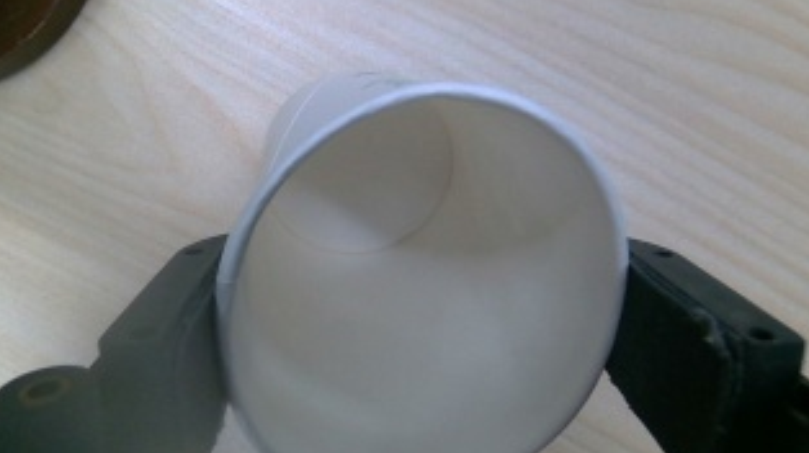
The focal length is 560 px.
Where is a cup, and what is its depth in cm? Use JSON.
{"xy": [426, 261], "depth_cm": 14.9}
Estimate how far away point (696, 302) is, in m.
0.074
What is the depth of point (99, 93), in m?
0.166
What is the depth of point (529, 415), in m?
0.090
